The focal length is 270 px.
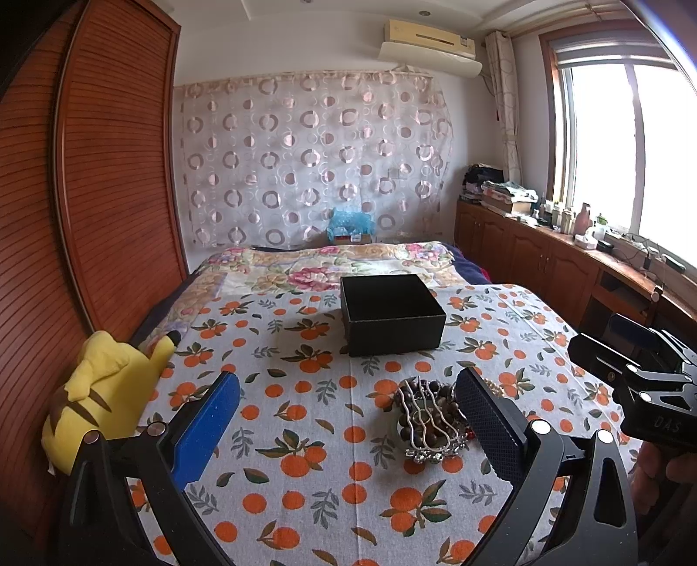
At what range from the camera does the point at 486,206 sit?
1821 mm

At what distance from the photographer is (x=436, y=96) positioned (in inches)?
67.43

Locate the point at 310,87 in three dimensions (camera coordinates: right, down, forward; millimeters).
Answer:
(-293, -1623, 1607)

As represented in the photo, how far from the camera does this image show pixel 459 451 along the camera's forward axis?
0.215 meters

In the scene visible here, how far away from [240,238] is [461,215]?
6.344 feet

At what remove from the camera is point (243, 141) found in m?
1.731

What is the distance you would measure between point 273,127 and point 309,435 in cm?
214.0

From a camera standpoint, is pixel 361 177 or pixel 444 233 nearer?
pixel 361 177

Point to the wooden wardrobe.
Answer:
(87,196)

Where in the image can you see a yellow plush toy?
(100,392)

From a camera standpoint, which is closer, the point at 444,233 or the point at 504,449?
the point at 504,449

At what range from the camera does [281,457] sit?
0.215 meters

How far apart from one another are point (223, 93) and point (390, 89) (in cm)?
134.3

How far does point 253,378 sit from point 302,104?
2.105 meters

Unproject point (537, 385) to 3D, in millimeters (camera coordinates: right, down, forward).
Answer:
(251, 118, 277)

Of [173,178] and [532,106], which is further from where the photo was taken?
[532,106]

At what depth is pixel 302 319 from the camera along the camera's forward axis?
0.421 meters

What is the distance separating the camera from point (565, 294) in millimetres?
1128

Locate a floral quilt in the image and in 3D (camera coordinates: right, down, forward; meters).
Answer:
(330, 270), at (-0.085, -0.127, 1.325)

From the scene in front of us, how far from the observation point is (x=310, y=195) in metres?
2.037
